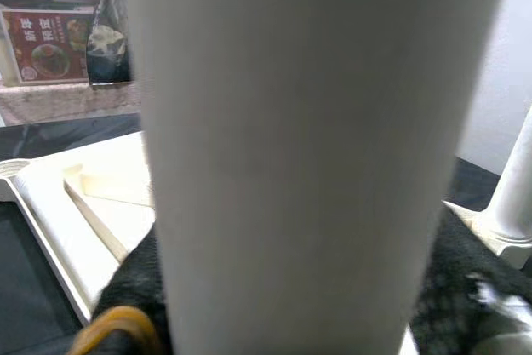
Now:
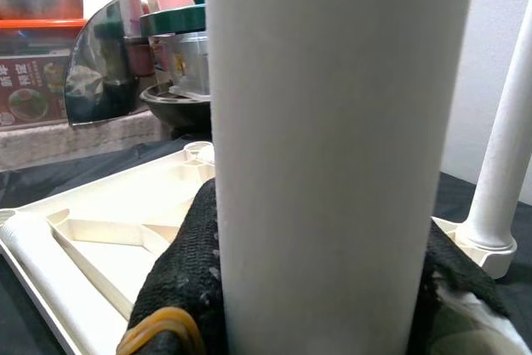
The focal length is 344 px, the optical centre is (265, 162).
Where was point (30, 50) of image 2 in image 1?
[54, 5]
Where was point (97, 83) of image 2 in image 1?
[119, 43]
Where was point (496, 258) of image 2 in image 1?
[514, 250]
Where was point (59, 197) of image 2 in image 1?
[73, 152]
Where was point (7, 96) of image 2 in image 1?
[30, 51]
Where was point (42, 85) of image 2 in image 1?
[64, 42]
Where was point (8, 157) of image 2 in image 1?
[30, 112]
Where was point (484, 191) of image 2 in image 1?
[510, 179]
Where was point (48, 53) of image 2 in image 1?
[72, 9]
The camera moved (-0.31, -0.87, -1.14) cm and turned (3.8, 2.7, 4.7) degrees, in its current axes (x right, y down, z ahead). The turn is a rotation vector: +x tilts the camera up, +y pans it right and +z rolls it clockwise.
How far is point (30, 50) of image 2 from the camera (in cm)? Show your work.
Match in image 1: (54, 5)
Lens distortion: small
Without the rotation = (54, 5) rotated by (-3.8, -2.7, -4.7) degrees = (26, 46)
Disparity in x = 26 - 30 = -4 px, too small to triangulate
Depth by eye ≈ 91.6 cm
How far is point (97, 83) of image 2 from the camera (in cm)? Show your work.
Match in image 1: (119, 43)
Lens distortion: small
Without the rotation = (119, 43) rotated by (-3.8, -2.7, -4.7) degrees = (94, 79)
Disparity in y = 79 - 83 = -4 px, too small to triangulate
Depth by eye ≈ 101.0 cm
